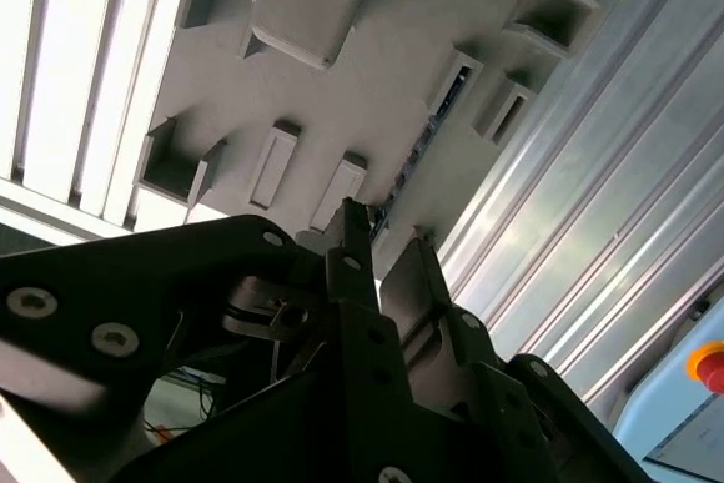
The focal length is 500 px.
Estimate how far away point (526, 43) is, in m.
0.28
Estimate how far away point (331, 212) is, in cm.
32.9
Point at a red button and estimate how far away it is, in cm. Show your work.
Position in the image: (723, 372)
Endpoints: (721, 352), (721, 393)
Size in pixels = 393 − 352 = 41 px
Real size ≈ 2.9 cm
Distance = focal length × real size / size in pixels = 500 × 2.9 / 41 = 35.4 cm
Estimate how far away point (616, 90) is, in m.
0.29
